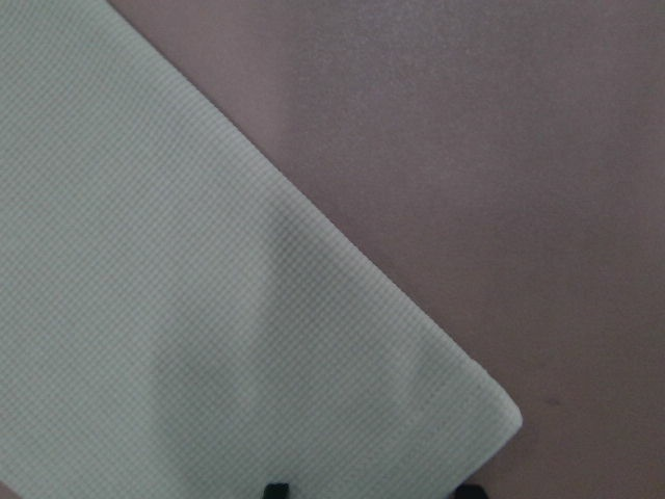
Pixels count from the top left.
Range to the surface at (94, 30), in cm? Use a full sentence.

In this image, the depth of the surface at (94, 30) is roughly 15.4cm.

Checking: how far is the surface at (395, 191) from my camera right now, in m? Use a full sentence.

The depth of the surface at (395, 191) is 0.151m.

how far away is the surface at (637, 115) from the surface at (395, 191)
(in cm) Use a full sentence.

In the real scene, the surface at (395, 191) and the surface at (637, 115) are separated by 7.9cm, point to point.

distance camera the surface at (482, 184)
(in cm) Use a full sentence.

The distance between the lens and the surface at (482, 184) is 15.1cm.

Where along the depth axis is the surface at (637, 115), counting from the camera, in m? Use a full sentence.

In this image, the depth of the surface at (637, 115) is roughly 0.149m.

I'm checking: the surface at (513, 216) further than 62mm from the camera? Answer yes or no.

Yes

